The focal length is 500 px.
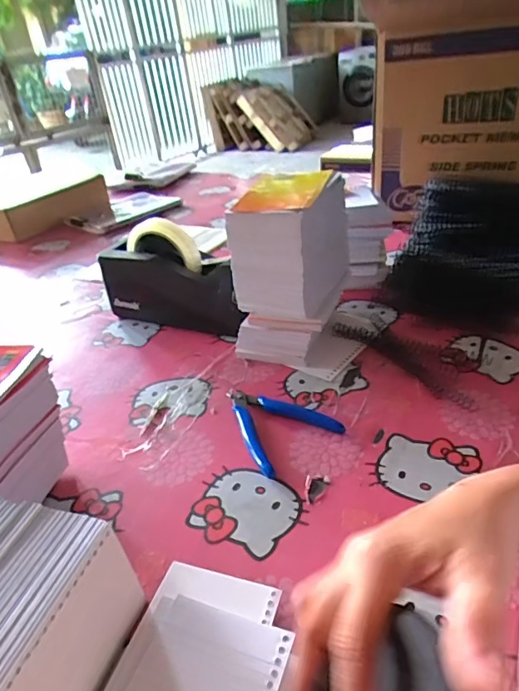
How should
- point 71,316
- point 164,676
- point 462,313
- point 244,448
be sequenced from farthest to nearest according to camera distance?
point 71,316
point 462,313
point 244,448
point 164,676

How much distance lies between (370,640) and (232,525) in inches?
7.31

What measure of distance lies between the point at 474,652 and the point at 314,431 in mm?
282

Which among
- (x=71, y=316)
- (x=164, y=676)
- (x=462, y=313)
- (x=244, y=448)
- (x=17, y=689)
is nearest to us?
(x=17, y=689)

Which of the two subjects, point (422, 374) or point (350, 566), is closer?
point (350, 566)

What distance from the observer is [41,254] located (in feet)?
3.081

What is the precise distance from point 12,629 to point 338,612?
0.528 feet

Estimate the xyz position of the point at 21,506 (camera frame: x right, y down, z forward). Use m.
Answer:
(-0.149, 0.100, 0.313)

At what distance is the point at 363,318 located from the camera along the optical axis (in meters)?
0.618

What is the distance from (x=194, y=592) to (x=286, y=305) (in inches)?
11.08

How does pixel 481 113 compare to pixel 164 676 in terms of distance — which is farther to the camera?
pixel 481 113

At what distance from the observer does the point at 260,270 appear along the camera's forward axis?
1.656 ft

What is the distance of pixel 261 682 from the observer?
277 mm

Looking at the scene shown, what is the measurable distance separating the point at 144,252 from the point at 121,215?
2.010 ft

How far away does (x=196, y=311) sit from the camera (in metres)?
0.617

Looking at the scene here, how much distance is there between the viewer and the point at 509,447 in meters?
0.422

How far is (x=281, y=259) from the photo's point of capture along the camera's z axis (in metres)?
0.485

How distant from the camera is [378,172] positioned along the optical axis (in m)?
0.851

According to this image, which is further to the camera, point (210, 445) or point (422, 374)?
point (422, 374)

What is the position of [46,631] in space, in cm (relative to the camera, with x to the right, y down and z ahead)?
(-10.6, 14.3, 25.0)

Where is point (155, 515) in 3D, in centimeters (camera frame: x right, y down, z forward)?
(-8.2, 13.4, 39.6)

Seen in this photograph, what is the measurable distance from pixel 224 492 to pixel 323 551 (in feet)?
0.317

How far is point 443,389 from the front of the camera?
48.5cm
